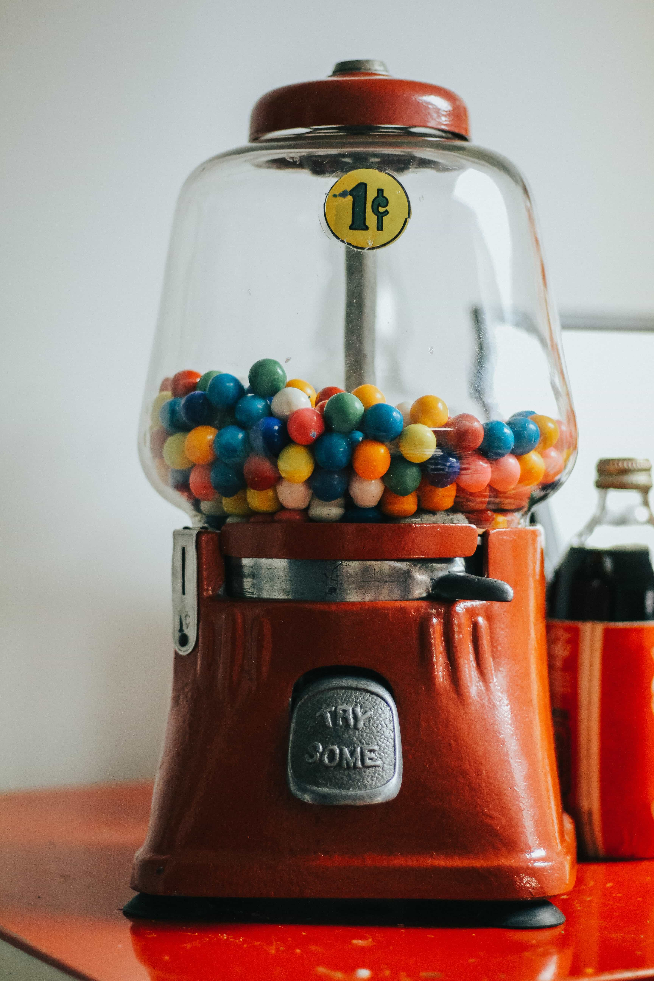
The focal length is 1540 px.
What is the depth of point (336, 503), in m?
0.634
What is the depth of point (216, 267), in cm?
69.3
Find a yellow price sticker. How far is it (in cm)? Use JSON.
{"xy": [367, 209], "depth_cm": 65.2}
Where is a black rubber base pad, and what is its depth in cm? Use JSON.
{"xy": [350, 912], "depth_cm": 61.9}
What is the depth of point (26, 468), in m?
0.838
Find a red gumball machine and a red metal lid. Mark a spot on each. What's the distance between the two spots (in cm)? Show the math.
Red gumball machine: pixel (360, 514), depth ≈ 63.5 cm
Red metal lid: pixel (360, 102), depth ≈ 66.4 cm
Offset in the image plane ≈ 17.7 cm
Depth offset = 66.4 − 63.5 = 2.9 cm
Total distance = √(offset in the image plane² + depth offset²) = √(17.7² + 2.9²) = 17.9 cm
